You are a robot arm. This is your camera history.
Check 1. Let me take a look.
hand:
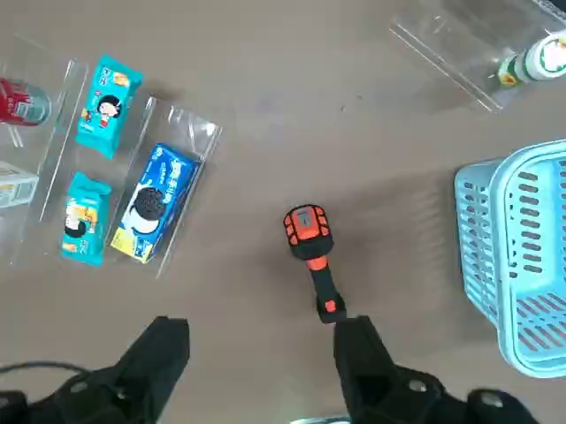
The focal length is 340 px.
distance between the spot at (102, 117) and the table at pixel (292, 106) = 28.5 centimeters
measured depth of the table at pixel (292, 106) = 56.8 centimeters
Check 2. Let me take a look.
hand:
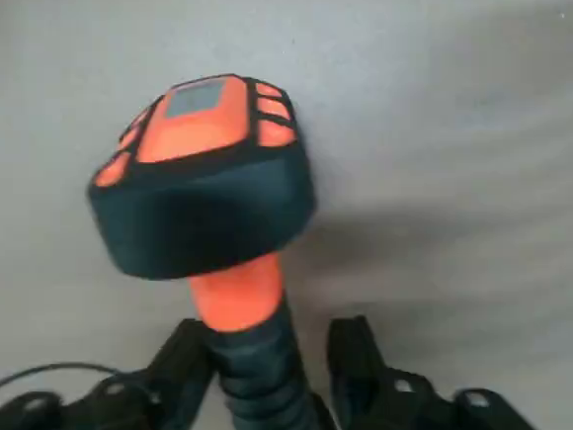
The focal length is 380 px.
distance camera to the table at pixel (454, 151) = 18.5 centimeters
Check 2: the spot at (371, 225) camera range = 19.2 centimeters
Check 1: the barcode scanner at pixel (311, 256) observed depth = 52.7 centimeters
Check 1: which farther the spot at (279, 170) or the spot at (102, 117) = the spot at (279, 170)
